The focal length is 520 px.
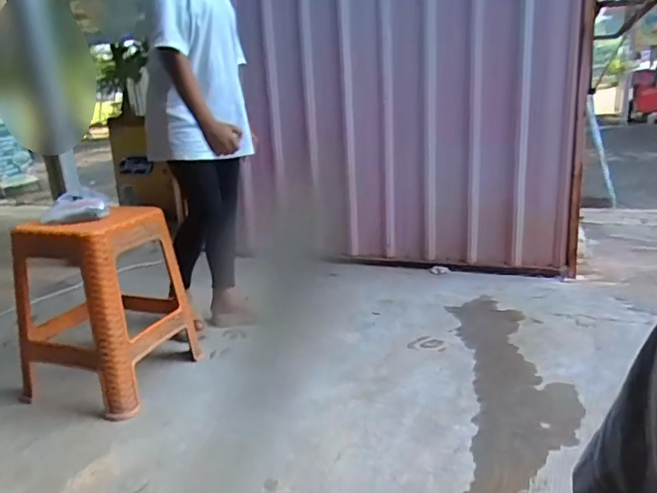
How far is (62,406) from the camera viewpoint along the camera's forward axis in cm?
128.3

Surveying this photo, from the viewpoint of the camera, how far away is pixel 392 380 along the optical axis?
1.336 m

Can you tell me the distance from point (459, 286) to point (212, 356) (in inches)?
38.85

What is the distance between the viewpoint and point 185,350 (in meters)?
1.567

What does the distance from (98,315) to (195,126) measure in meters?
0.518

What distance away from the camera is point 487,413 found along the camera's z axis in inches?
47.28

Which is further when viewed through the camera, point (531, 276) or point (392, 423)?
point (531, 276)

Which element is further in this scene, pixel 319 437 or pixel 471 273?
pixel 471 273

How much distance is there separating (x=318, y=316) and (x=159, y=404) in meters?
0.540

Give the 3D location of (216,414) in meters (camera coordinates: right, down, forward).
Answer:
(-0.279, 0.420, 1.305)

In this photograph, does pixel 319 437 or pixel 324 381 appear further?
pixel 324 381

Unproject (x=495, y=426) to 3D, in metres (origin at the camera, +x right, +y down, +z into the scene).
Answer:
(0.369, 0.396, 1.157)

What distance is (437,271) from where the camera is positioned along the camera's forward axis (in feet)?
7.246

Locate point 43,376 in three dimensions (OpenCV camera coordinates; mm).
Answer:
(-721, 329, 1324)

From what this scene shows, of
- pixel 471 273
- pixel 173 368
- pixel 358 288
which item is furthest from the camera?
pixel 471 273

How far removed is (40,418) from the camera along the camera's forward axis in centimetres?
125.0

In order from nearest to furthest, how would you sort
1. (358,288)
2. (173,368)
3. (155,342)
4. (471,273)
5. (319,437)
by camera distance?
(319,437) < (155,342) < (173,368) < (358,288) < (471,273)

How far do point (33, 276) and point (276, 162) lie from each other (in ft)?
3.925

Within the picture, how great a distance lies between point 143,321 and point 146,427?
580 millimetres

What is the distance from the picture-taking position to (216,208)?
185.2cm

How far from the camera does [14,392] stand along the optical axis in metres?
1.354

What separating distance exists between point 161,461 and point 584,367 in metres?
1.042

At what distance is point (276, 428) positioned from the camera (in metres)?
1.212
